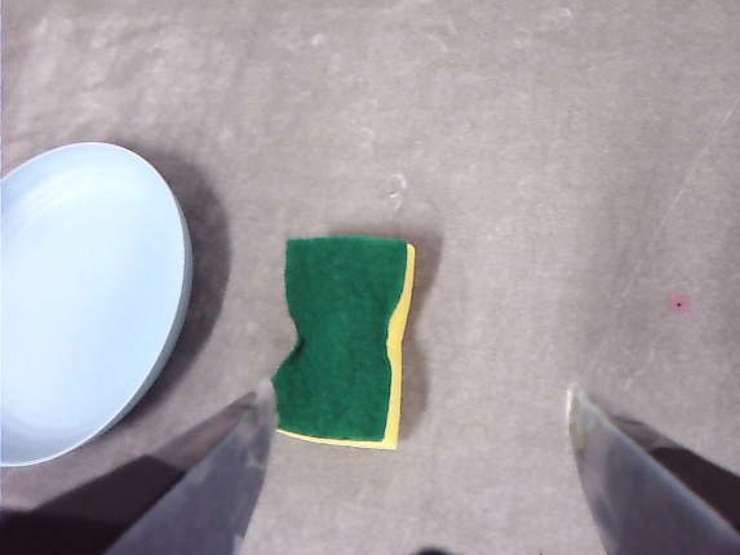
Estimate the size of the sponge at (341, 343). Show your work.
Actual span ≈ 10.0 cm
Edge pixels: (332, 442), (351, 237)
Span in pixels = √((351 - 332)² + (442 - 237)²) = 206 px
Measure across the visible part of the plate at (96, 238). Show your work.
Actual span ≈ 18.0 cm
Edge pixels: (96, 143), (96, 434)
Span in pixels = 434 - 143 = 291 px
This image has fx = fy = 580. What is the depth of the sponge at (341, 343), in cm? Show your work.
Distance = focal length · actual span / span in pixels = 580 · 10.0 / 206 = 28.2 cm
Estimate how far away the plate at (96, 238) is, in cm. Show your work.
Distance = focal length · actual span / span in pixels = 580 · 18.0 / 291 = 35.9 cm
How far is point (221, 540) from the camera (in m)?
0.104
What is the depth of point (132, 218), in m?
0.371
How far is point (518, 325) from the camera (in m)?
0.292
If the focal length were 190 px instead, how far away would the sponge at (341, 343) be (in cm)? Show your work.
Distance = focal length · actual span / span in pixels = 190 · 10.0 / 206 = 9.2 cm
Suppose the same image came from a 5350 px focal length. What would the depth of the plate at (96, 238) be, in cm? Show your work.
Distance = focal length · actual span / span in pixels = 5350 · 18.0 / 291 = 330.9 cm
